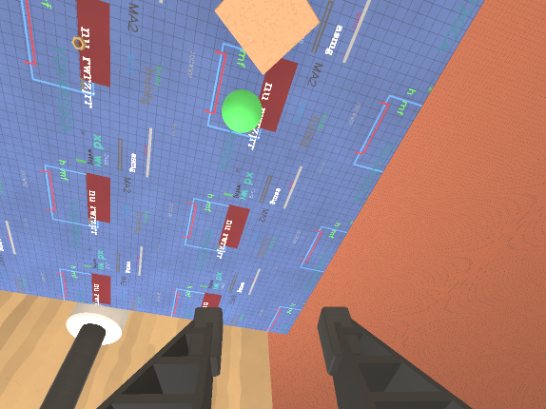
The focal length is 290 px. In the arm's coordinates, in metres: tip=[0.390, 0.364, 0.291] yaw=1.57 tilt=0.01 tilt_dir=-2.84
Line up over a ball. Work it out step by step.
Ball: pixel (242, 110)
Where the gripper would land: (255, 124)
Offset right in the picture ≈ -0.013 m
Offset up in the picture ≈ 0.014 m
Picture right, in the arm's axes = (cos(yaw), sin(yaw)) = (cos(1.57), sin(1.57)) = (0.001, 1.000)
Picture up, in the arm's axes = (-sin(yaw), cos(yaw)) = (-1.000, 0.001)
Move = offset right · picture right + offset up · picture up = -0.013 · (0.001, 1.000) + 0.014 · (-1.000, 0.001) = (-0.014, -0.013) m
Target = tip + move = (0.390, 0.364) + (-0.014, -0.013) = (0.376, 0.351) m
Length of the move = √((-0.014)² + (-0.013)²) = 0.019 m
Lined up before the move (within 0.02 m)? 0.019 < 0.02, so yes
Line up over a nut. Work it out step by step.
Nut: pixel (75, 43)
Where the gripper would land: (255, 124)
Offset right in the picture ≈ -0.166 m
Offset up in the picture ≈ 0.062 m
Picture right, in the arm's axes = (cos(yaw), sin(yaw)) = (cos(1.57), sin(1.57)) = (0.001, 1.000)
Picture up, in the arm's axes = (-sin(yaw), cos(yaw)) = (-1.000, 0.001)
Move = offset right · picture right + offset up · picture up = -0.166 · (0.001, 1.000) + 0.062 · (-1.000, 0.001) = (-0.062, -0.166) m
Target = tip + move = (0.390, 0.364) + (-0.062, -0.166) = (0.328, 0.198) m
Length of the move = √((-0.062)² + (-0.166)²) = 0.177 m
Lined up before the move (within 0.02 m)? 0.177 ≥ 0.02, so no
